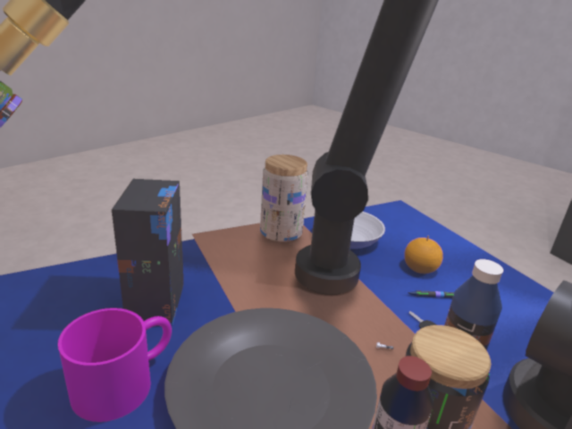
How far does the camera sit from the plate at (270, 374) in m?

0.54 m

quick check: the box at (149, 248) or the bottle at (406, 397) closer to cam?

the bottle

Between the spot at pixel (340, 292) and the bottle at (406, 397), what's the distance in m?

0.29 m

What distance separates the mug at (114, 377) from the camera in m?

0.45 m

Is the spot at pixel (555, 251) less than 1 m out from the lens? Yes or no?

no

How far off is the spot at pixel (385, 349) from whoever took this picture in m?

0.59 m

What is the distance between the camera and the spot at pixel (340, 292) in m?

0.69 m

